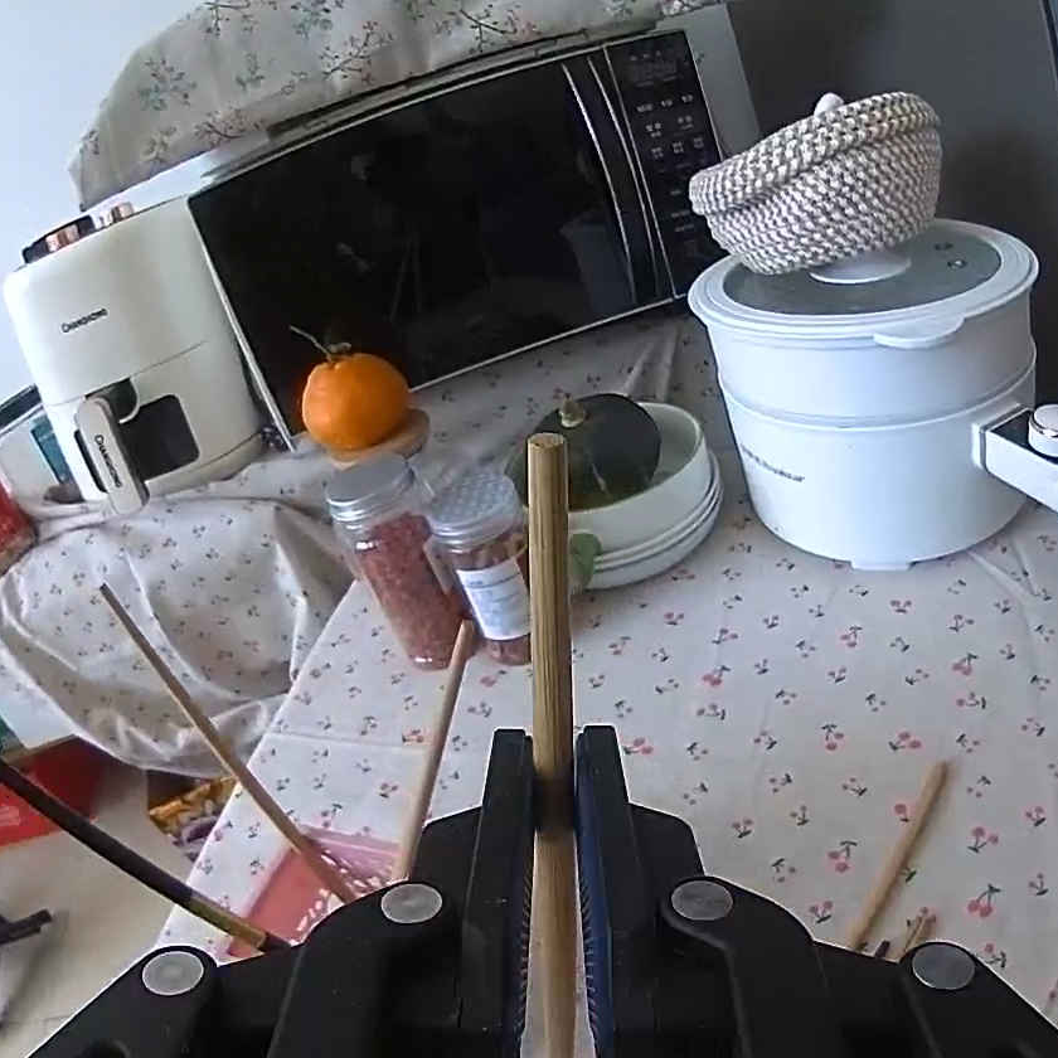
If y grows downward from the top of the photo, does the mandarin seen at (355, 402) have a bigger y than the light wooden chopstick seen at (551, 739)?
No
Is it true or false that the loose wooden chopstick seen at (901, 847) lies on the side of the mandarin seen at (355, 402) opposite the right?
False
Should the camera pan left to bring the white electric pot seen at (882, 412) to the centre of the shot?
No
Is it wrong to say the light wooden chopstick seen at (551, 739) isn't to the right of the air fryer seen at (113, 362)?
Yes
Sorting items by how far they are from the camera, closest first, does the air fryer seen at (113, 362) come after the loose wooden chopstick seen at (901, 847)?
Yes
